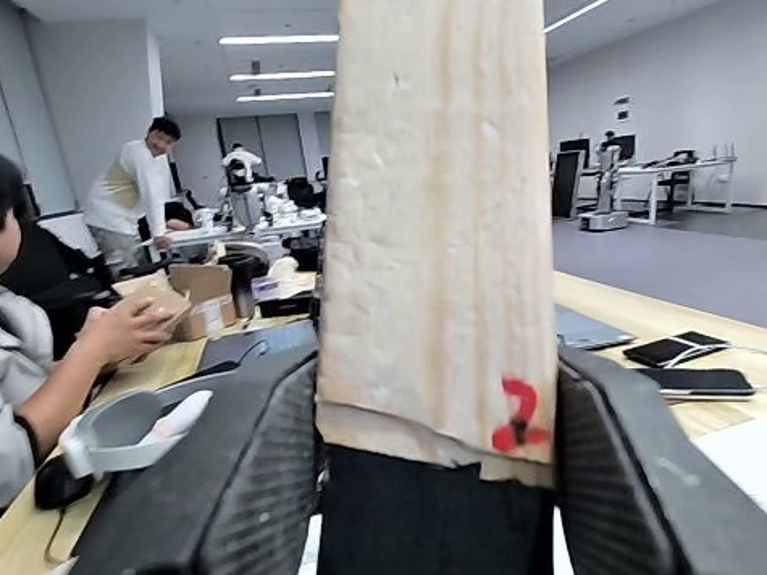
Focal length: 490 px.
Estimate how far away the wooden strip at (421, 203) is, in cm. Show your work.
Physical span ≈ 3.7 cm
Endpoints: (331, 203), (548, 203)
Apparent span = 548 − 331 = 217 px
Distance from the camera = focal length × physical span / apparent span = 490 × 3.7 / 217 = 8.4 cm
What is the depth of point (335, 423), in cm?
8.1
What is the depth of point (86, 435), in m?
0.54
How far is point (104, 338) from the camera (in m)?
0.88
